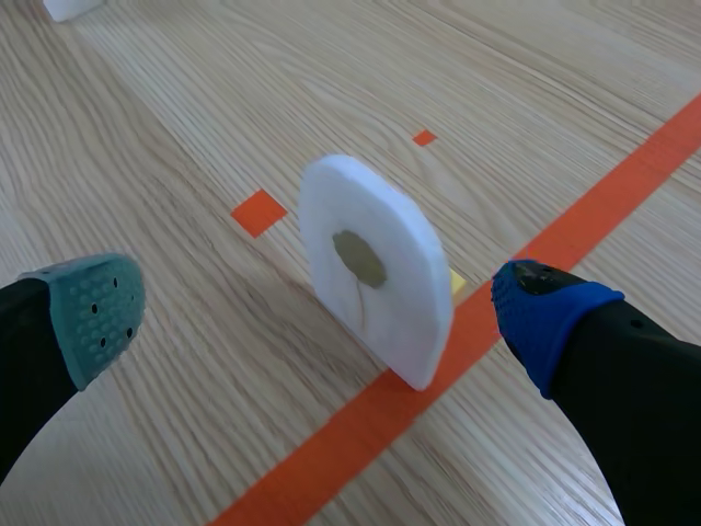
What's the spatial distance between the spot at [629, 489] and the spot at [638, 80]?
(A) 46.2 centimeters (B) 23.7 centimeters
(B) 23.7 centimeters
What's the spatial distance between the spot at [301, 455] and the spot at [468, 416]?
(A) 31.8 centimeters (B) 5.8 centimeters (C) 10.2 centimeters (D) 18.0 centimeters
(B) 5.8 centimeters
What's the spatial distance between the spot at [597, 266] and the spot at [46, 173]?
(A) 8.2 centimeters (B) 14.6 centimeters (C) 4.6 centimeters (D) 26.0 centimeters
(D) 26.0 centimeters
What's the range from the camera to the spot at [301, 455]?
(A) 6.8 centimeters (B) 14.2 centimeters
(B) 14.2 centimeters
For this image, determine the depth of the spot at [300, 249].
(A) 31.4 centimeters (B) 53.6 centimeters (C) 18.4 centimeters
(C) 18.4 centimeters
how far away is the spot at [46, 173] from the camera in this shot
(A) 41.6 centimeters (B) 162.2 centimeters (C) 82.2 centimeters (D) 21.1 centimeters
(D) 21.1 centimeters
